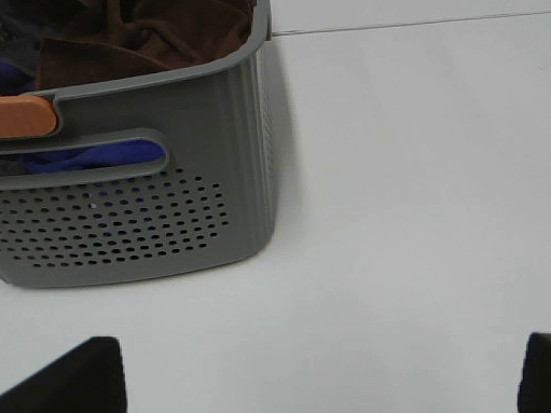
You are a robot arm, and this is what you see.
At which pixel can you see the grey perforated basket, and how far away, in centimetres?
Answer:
(142, 214), 37.2 cm
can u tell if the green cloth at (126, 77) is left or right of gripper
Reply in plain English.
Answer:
I'd need a view that shows the green cloth, and this one doesn't.
